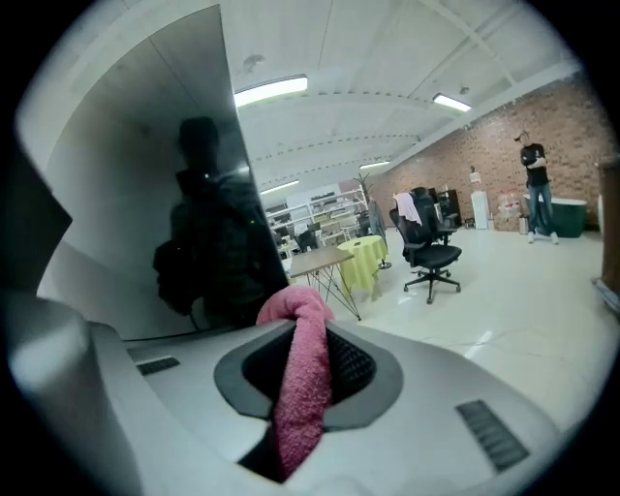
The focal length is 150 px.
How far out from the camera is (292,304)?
0.343 feet

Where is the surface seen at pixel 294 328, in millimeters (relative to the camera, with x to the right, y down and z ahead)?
(-14, 54, 90)

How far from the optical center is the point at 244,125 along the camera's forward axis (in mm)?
1657

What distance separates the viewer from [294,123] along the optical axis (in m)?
2.031

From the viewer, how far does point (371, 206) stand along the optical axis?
91.43 inches

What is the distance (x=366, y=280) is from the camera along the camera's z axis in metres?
1.637

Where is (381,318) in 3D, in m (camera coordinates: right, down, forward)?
(0.704, 0.735, 1.387)

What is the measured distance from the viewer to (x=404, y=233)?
1.518 m

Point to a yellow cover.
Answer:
(363, 257)

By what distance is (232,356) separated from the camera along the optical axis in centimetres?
5.5

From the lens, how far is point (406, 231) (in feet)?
4.997

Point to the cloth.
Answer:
[301, 379]
